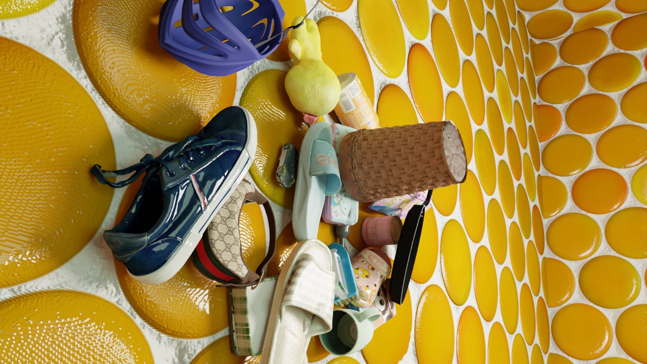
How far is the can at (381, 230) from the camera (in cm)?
105.7
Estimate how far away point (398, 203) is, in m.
1.096
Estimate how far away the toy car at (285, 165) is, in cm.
85.1
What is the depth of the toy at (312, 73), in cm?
90.4
